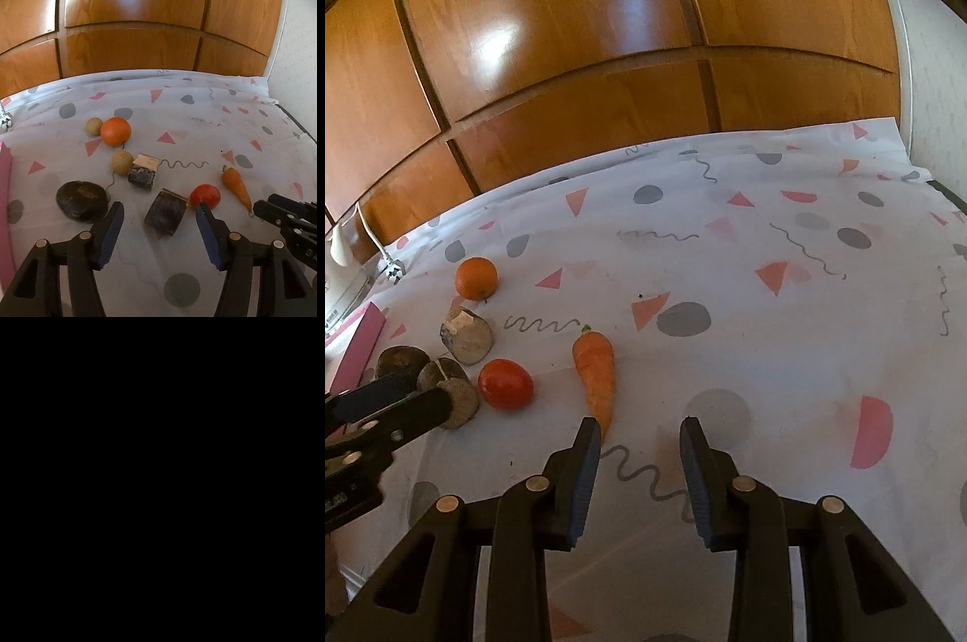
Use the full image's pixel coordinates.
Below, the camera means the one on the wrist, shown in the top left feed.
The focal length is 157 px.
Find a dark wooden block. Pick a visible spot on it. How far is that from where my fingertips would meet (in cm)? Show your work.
Where the fingertips would meet: at (159, 203), depth ≈ 13.1 cm
Dark wooden block: at (166, 212), depth ≈ 11.4 cm
Forward = object depth − fingertip depth = 11.4 − 13.1 = -1.7 cm
Right of the fingertips ≈ 0.5 cm
Down from the fingertips ≈ 0.3 cm
Distance = √(forward² + right² + down²) = √((-1.7)² + 0.5² + 0.3²) = 1.8 cm
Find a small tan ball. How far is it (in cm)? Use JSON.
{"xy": [93, 126], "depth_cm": 20.0}
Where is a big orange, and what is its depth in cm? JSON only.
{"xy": [115, 131], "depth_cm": 17.8}
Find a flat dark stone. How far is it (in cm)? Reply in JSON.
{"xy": [82, 202], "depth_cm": 11.1}
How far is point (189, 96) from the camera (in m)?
0.30
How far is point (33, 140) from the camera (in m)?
0.18
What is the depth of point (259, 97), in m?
0.37
